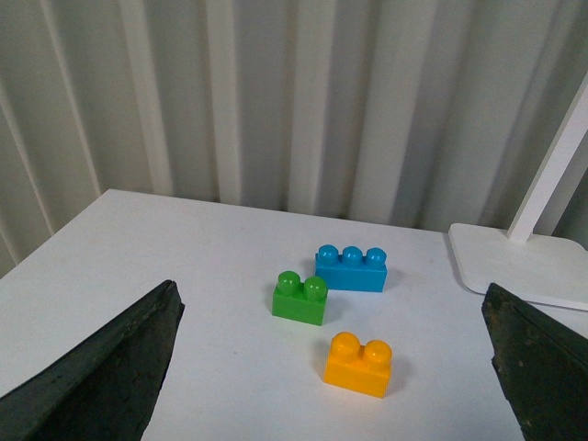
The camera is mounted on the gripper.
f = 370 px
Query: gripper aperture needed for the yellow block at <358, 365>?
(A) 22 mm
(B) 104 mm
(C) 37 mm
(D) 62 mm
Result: D
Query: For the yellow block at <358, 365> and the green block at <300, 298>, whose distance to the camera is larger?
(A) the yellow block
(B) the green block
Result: B
